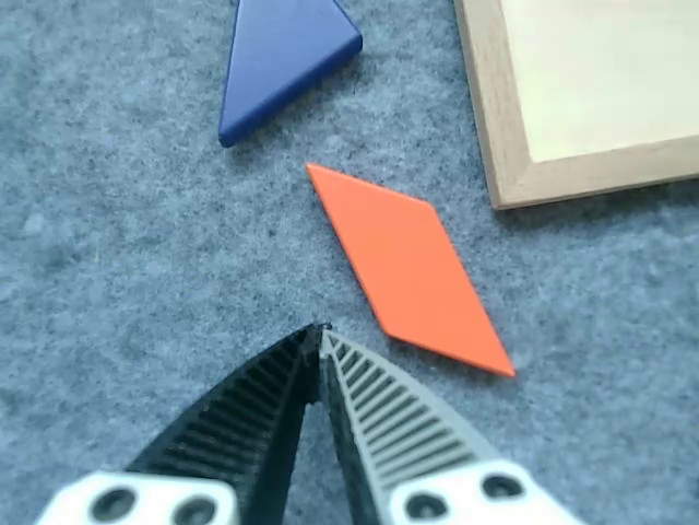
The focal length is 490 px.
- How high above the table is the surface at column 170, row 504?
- 6.3 cm
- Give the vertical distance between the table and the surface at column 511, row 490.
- 5.6 cm
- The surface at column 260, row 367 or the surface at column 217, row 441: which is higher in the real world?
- the surface at column 217, row 441
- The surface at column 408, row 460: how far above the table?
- 5.0 cm
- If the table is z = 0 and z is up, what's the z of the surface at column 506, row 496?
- 5.7 cm
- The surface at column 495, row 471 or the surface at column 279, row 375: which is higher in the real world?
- the surface at column 495, row 471
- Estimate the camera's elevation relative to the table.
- 13.2 cm
